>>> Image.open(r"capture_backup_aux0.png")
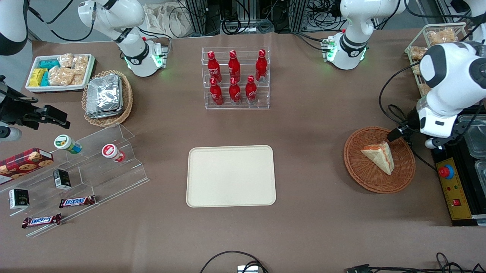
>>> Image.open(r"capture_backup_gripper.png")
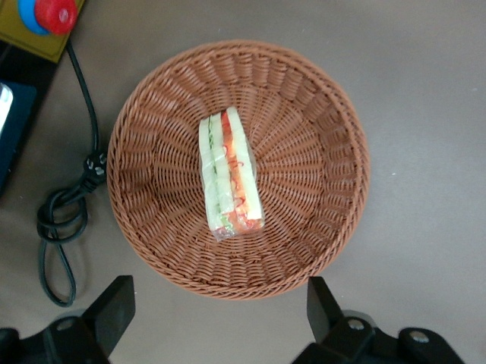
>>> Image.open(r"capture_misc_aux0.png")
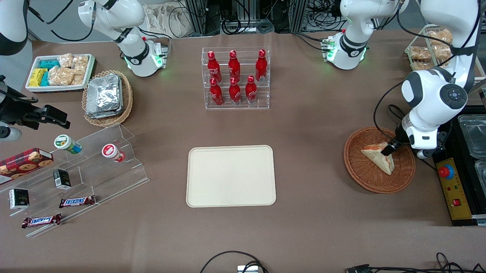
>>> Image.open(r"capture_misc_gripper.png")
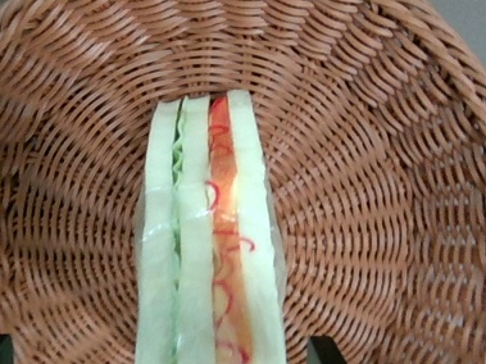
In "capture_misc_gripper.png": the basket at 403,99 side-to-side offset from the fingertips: right 112 mm
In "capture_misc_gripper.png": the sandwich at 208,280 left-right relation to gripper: right
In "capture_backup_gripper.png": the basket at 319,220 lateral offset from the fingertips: right 106 mm
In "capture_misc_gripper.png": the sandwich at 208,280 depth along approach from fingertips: 17 mm
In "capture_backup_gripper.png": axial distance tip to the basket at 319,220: 203 mm
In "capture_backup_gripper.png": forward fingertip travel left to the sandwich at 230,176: 129 mm
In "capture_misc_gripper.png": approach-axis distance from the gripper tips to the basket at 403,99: 94 mm
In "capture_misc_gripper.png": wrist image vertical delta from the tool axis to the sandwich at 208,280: up 15 mm
